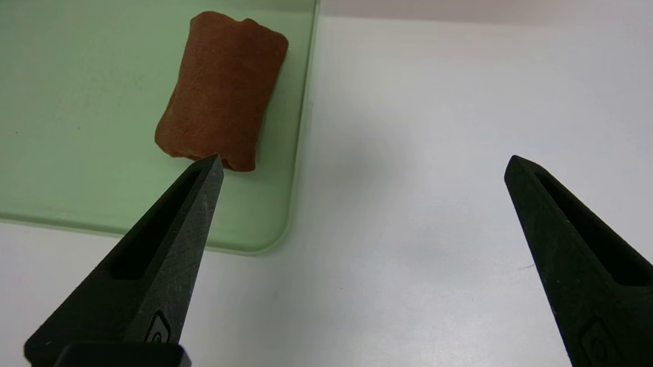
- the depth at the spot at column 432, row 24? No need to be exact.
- Approximately 0.33 m.
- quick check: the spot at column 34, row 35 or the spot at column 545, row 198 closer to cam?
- Pretty sure it's the spot at column 545, row 198.
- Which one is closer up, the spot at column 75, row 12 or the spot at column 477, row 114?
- Should be the spot at column 477, row 114.
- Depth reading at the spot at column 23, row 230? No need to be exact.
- 0.35 m from the camera.
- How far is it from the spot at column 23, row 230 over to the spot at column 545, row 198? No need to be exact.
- They're about 0.44 m apart.
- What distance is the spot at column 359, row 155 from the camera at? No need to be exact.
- About 0.32 m.
